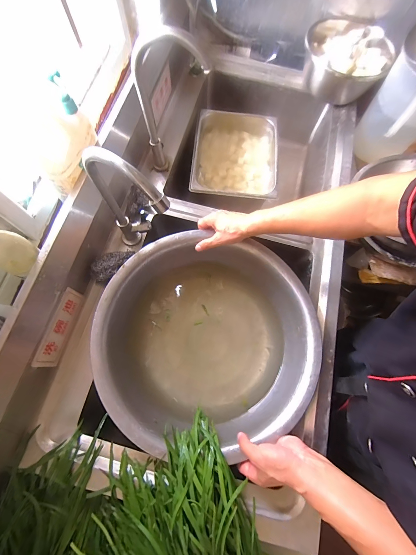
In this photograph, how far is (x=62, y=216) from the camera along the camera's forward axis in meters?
0.51

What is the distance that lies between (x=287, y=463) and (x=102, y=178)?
536mm

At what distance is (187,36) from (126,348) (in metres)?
0.61

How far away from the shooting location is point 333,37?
2.517ft

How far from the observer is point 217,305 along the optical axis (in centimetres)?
66.9

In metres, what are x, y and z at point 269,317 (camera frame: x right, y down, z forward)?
(0.160, 0.105, 0.653)

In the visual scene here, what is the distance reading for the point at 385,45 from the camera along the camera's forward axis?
2.376 ft

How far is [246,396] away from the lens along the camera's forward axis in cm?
59.8

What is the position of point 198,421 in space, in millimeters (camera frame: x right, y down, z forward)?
(-19, 280, 487)

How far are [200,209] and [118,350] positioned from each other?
15.61 inches

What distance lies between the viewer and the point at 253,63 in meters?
0.81

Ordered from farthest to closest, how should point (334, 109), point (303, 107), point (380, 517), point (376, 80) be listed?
point (303, 107) > point (334, 109) > point (376, 80) > point (380, 517)

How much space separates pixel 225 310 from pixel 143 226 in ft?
0.97

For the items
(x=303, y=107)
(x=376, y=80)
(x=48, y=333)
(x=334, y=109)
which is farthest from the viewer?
(x=303, y=107)

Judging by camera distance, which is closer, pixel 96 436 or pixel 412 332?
pixel 412 332

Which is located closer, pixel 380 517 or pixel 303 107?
pixel 380 517

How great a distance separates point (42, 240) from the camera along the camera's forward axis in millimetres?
592

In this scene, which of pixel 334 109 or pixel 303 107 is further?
pixel 303 107

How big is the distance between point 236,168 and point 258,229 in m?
0.41

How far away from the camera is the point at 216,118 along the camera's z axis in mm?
827

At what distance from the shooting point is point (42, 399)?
496 mm

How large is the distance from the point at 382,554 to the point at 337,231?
0.42 m

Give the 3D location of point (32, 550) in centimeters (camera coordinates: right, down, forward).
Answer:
(-32.1, 49.8, 45.8)
